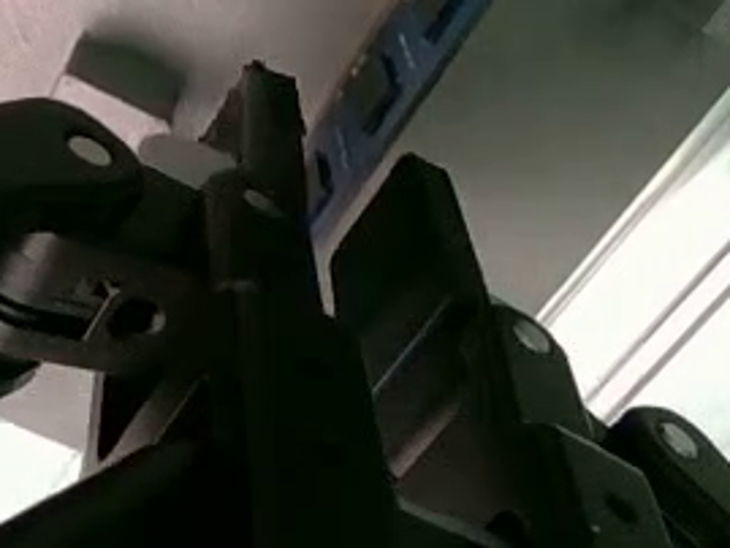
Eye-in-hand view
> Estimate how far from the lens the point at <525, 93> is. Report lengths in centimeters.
about 16.7 centimeters
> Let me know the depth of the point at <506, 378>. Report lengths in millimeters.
about 118 millimeters
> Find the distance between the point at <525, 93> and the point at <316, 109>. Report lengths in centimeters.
about 3.2 centimeters
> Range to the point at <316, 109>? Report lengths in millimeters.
about 166 millimeters
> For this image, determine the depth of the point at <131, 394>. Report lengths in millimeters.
about 113 millimeters
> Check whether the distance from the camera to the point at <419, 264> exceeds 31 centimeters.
no
